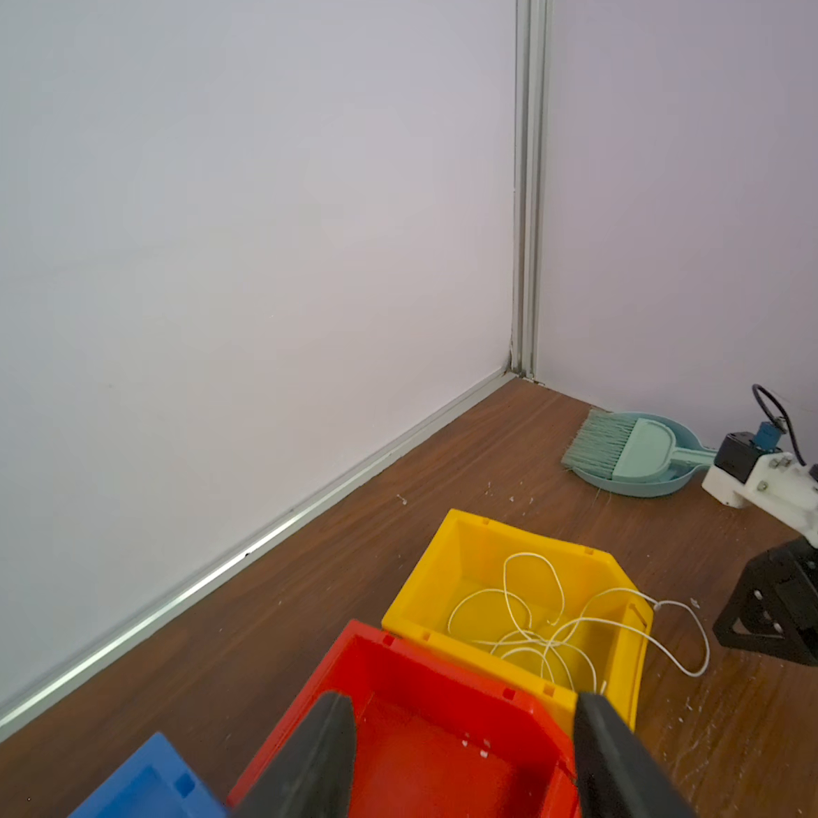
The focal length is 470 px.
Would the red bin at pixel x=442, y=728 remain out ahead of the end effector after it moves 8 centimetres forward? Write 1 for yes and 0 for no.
1
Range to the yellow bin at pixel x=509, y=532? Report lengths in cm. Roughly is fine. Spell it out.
Forty centimetres.
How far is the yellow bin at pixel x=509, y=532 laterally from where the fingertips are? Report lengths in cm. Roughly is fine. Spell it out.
Five centimetres to the right.
